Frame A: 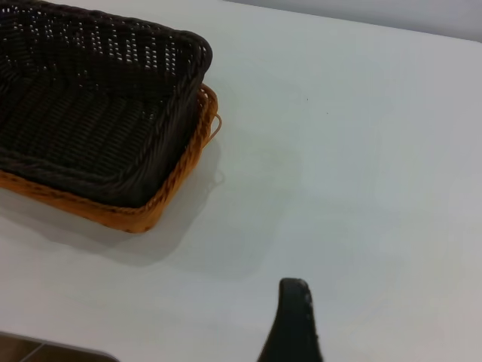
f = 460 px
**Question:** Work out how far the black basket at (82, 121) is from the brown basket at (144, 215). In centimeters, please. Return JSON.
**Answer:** {"estimate_cm": 19.5}

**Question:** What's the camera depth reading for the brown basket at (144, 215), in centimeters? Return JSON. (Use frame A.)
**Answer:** {"estimate_cm": 45.5}

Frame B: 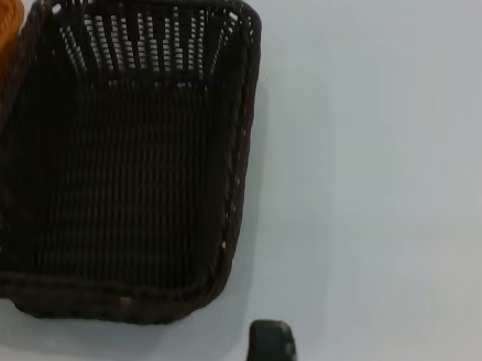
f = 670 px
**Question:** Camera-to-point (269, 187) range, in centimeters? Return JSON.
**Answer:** {"estimate_cm": 58.7}

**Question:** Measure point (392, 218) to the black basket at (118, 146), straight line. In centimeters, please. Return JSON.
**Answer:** {"estimate_cm": 24.9}

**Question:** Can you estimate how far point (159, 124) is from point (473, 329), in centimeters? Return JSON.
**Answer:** {"estimate_cm": 31.6}

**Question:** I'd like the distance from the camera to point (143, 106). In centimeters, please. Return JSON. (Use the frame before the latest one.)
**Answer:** {"estimate_cm": 59.0}

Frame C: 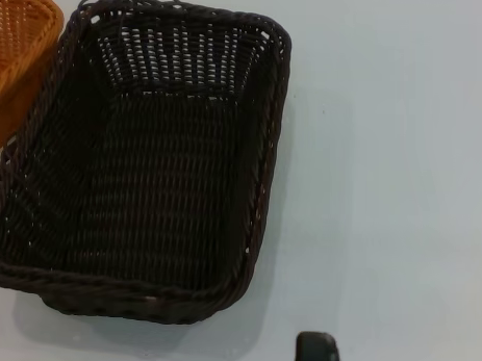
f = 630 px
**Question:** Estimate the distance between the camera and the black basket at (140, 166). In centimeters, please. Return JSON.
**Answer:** {"estimate_cm": 59.8}

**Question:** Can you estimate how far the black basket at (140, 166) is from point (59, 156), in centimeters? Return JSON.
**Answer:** {"estimate_cm": 7.8}

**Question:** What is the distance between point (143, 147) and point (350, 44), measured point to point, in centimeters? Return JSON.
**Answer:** {"estimate_cm": 26.3}

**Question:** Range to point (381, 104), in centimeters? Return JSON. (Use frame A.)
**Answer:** {"estimate_cm": 65.1}

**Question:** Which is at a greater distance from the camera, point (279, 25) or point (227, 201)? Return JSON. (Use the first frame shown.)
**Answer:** {"estimate": "point (279, 25)"}

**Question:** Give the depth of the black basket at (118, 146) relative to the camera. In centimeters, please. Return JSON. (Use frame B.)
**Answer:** {"estimate_cm": 60.7}

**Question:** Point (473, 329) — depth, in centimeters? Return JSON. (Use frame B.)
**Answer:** {"estimate_cm": 51.0}

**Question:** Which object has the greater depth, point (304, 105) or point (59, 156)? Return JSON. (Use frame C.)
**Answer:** {"estimate": "point (304, 105)"}

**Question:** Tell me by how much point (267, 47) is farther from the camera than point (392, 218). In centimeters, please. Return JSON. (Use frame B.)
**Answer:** {"estimate_cm": 12.2}

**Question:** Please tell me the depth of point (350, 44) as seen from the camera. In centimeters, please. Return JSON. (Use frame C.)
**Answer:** {"estimate_cm": 70.6}

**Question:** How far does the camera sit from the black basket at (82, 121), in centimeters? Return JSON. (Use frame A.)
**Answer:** {"estimate_cm": 58.0}

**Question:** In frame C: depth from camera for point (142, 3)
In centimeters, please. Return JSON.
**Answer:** {"estimate_cm": 60.3}

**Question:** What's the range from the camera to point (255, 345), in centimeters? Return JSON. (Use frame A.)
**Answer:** {"estimate_cm": 46.0}

